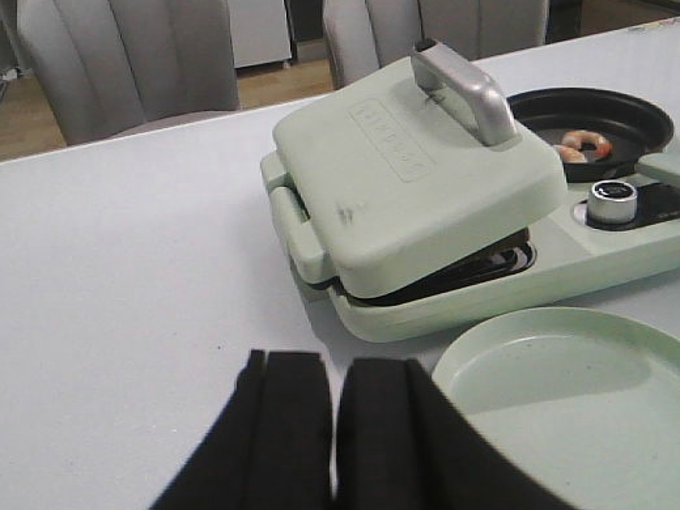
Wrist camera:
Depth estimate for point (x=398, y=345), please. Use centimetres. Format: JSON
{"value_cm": 47.5}
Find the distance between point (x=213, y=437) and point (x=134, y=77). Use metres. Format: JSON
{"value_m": 1.717}
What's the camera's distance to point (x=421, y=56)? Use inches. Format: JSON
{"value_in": 19.7}
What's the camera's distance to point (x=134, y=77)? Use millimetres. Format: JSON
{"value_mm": 1655}
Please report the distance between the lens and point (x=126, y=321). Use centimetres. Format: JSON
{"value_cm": 53.7}
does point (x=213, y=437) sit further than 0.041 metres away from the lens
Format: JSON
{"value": true}
